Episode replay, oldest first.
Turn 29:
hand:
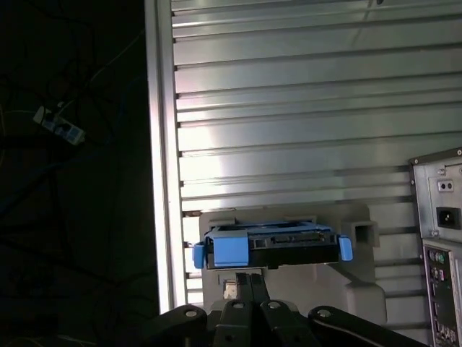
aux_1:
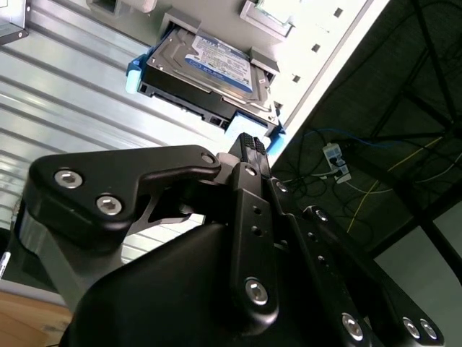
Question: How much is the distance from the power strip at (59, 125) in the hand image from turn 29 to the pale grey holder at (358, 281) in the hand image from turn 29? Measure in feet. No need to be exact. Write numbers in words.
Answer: Four feet

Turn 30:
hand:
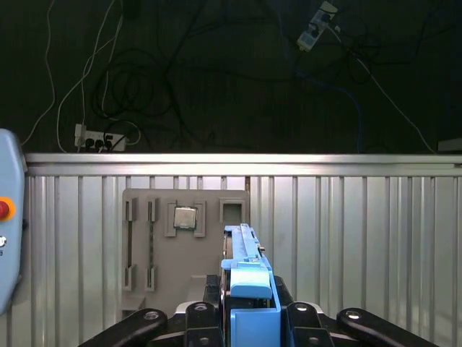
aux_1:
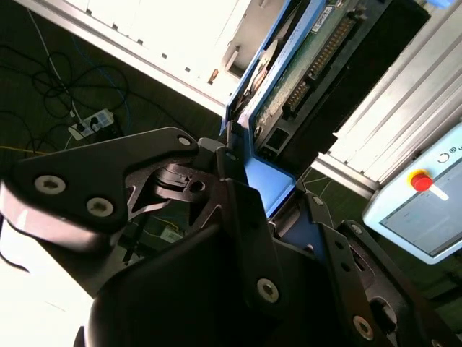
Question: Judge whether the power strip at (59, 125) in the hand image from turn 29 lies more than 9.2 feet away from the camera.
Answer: No

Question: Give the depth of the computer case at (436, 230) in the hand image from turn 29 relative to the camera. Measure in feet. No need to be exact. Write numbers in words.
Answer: One foot

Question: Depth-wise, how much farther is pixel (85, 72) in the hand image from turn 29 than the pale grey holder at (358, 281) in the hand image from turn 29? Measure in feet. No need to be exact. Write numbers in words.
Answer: Three feet

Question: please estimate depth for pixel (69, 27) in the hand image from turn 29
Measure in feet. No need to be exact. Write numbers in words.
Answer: Four feet

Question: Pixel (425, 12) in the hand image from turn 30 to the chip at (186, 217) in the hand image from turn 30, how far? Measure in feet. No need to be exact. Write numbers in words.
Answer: Five feet

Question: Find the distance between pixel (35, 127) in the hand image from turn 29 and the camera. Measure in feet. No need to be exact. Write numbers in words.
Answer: Four feet

